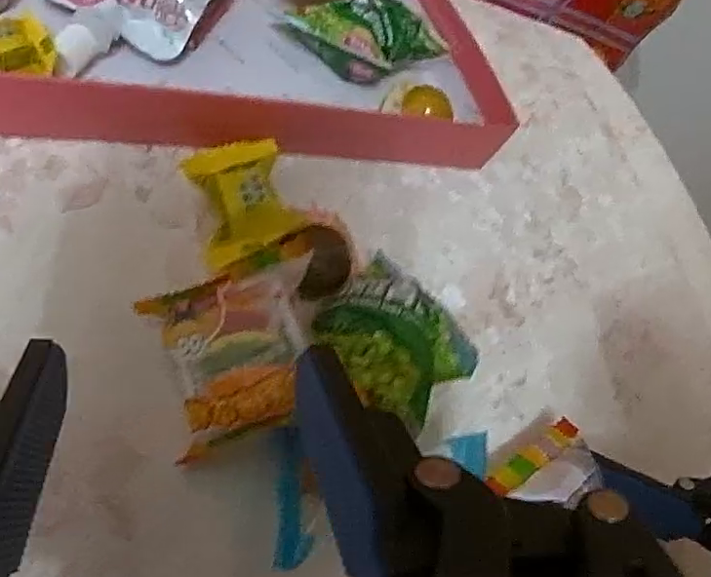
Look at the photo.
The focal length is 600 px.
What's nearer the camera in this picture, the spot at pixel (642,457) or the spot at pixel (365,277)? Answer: spot at pixel (365,277)
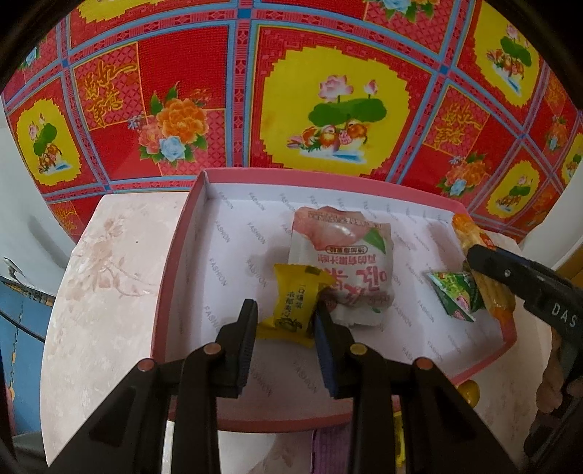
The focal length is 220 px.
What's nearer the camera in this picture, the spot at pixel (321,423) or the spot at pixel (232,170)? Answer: spot at pixel (321,423)
